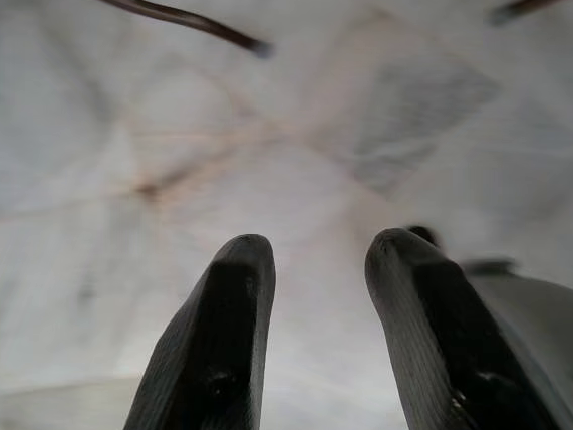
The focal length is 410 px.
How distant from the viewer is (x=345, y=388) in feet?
2.028

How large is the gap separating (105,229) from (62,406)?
331 millimetres

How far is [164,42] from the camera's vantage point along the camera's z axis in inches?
29.77

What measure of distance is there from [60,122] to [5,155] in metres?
0.130

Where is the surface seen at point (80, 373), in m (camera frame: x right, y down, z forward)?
(-0.371, 0.285, 0.737)

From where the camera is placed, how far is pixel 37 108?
785 mm

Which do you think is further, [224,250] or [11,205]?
[11,205]

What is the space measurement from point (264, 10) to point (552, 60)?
531mm

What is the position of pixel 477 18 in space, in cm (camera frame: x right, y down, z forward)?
(34.6, -35.6, 73.3)

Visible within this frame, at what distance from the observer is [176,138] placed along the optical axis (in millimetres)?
728

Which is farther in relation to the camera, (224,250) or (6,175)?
(6,175)

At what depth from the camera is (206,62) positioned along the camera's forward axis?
0.740 meters

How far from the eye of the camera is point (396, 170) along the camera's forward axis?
0.632 meters

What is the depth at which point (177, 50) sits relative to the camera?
2.463 feet

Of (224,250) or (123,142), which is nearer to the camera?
(224,250)

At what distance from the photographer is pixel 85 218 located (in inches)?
29.63

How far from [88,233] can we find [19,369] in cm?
28.8

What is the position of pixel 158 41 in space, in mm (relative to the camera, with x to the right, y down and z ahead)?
(-237, -320, 758)

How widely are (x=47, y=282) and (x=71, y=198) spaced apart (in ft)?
0.534

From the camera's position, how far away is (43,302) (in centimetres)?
76.0

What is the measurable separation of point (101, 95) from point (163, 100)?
4.88 inches
